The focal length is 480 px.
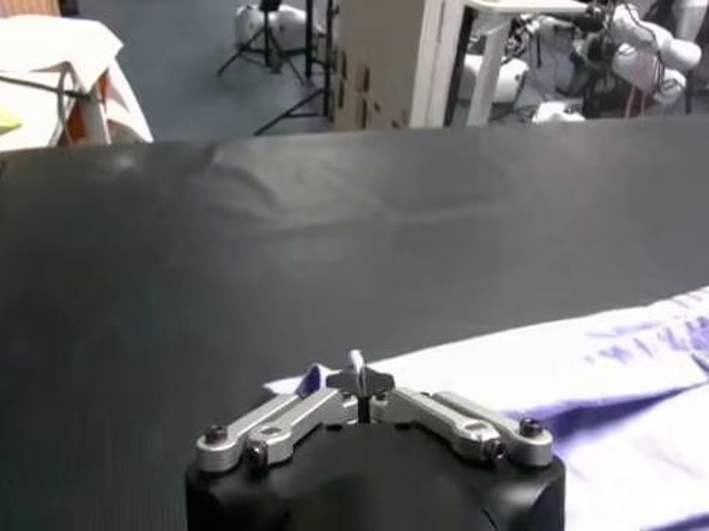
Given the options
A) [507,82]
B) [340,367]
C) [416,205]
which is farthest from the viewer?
[507,82]

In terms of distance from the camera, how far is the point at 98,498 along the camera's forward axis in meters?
0.23

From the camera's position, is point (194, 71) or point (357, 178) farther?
point (194, 71)

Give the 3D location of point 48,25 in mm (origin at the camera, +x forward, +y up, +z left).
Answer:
(854, 445, 568)

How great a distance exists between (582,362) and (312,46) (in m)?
3.23

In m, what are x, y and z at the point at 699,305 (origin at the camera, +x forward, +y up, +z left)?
(0.351, -0.029, -0.252)

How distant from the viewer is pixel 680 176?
22.14 inches

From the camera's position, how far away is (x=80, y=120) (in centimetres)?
98.2

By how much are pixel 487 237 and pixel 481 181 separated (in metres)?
0.10

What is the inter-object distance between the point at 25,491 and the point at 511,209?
17.19 inches

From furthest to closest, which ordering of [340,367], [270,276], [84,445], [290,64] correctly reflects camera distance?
[290,64]
[270,276]
[340,367]
[84,445]

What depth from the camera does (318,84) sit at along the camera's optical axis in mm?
3038

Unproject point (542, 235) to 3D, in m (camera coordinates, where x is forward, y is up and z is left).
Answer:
(0.442, 0.027, -0.173)

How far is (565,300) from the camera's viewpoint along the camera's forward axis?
0.38 meters

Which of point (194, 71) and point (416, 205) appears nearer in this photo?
point (416, 205)

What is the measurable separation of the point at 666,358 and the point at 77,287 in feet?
1.34

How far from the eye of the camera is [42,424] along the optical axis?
25.7 cm

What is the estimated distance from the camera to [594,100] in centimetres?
222.0

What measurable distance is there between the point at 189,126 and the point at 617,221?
2359 mm

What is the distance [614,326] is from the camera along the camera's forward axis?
0.32 meters

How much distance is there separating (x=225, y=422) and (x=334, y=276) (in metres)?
0.14

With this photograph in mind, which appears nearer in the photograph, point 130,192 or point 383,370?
point 383,370

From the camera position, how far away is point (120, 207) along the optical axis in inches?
16.63
